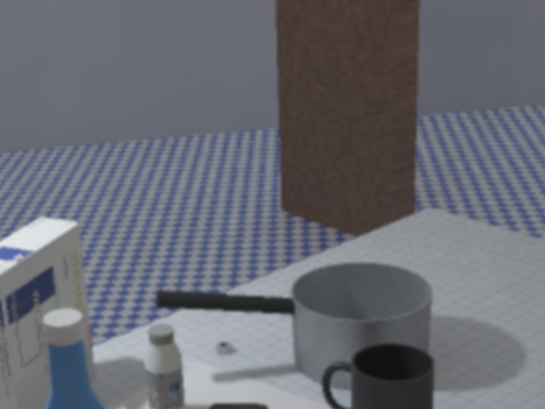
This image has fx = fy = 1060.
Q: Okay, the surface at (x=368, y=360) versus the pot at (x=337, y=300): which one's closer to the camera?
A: surface at (x=368, y=360)
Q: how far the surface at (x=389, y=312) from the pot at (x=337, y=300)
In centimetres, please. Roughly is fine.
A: 7
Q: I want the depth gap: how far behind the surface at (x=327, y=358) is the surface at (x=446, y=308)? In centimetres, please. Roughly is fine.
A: 21
